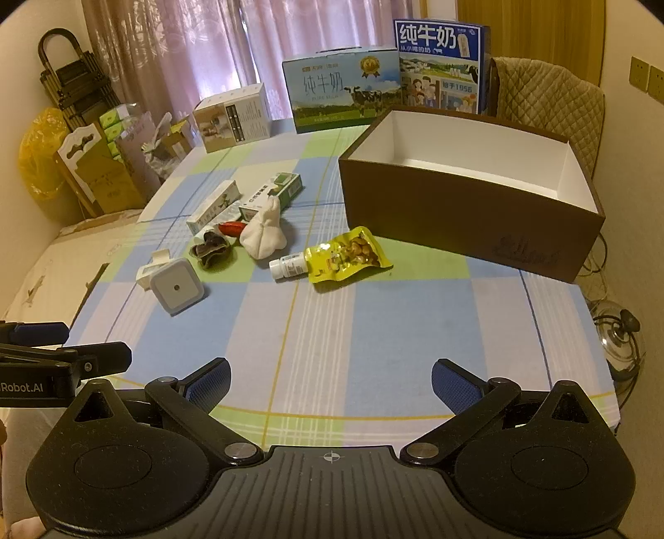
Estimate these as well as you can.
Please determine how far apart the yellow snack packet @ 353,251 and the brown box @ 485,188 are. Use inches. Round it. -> 7 inches
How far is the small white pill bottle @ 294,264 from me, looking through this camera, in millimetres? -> 395 millimetres
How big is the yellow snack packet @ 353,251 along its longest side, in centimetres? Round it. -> 10 centimetres
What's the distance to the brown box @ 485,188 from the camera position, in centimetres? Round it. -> 31 centimetres
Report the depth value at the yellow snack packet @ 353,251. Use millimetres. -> 404 millimetres
